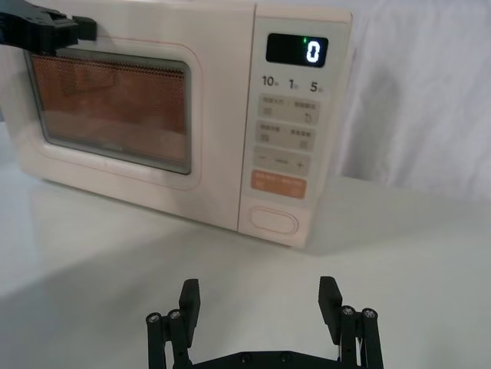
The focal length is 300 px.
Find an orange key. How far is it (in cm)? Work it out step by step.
Location: (278, 185)
Endpoints: (250, 178), (305, 189)
Size in pixels = √((305 − 250)² + (189 − 178)²) = 56 px
Real size ≈ 5.9 cm
Depth = focal length × real size / size in pixels = 300 × 5.9 / 56 = 31.6 cm
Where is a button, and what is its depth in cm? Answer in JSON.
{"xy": [274, 221], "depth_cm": 34.1}
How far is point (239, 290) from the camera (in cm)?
30.6
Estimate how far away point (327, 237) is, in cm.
39.2
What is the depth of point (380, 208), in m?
0.468
